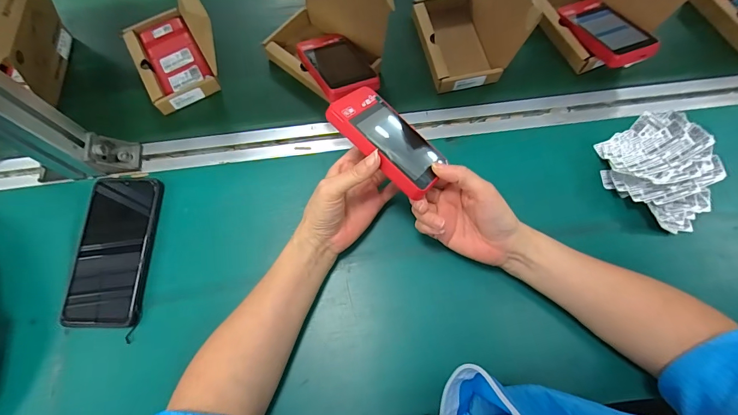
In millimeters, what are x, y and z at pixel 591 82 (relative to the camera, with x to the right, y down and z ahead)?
(297, -166, 501)

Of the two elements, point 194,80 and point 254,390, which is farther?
point 194,80

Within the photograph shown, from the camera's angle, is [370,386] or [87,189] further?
[87,189]

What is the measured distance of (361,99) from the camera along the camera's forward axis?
14.41 inches

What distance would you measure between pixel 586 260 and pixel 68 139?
53.5 cm

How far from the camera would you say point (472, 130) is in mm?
464

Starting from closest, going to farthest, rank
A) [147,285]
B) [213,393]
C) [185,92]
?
[213,393], [147,285], [185,92]

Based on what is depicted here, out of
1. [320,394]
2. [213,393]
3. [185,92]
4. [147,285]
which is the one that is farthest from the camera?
[185,92]

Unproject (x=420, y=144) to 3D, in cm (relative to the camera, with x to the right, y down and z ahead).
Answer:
(5.1, -6.2, 37.0)

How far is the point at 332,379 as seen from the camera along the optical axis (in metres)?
0.368

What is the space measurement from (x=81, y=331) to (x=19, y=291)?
0.275ft

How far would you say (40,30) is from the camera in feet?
1.498

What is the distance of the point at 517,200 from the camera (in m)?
0.425

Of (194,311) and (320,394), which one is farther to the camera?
(194,311)

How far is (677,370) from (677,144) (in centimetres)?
22.0

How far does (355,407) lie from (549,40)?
51.0 cm

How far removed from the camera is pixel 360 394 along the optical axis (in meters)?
0.365

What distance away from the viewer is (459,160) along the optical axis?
450mm

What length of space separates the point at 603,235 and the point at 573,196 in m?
0.055

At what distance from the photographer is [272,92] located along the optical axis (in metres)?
0.491

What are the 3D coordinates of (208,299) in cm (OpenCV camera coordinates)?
(-18.0, 10.3, 42.3)

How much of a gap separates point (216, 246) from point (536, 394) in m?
0.355

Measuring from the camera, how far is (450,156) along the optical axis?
45.1cm
